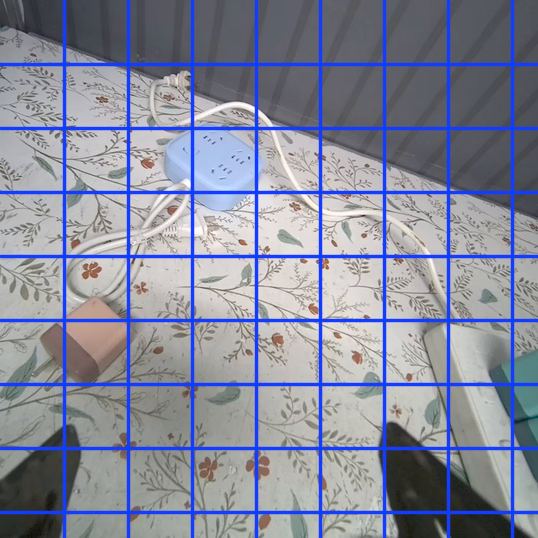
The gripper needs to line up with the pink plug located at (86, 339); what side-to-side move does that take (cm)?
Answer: left 9.5 cm
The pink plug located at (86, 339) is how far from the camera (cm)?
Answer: 20.7 cm
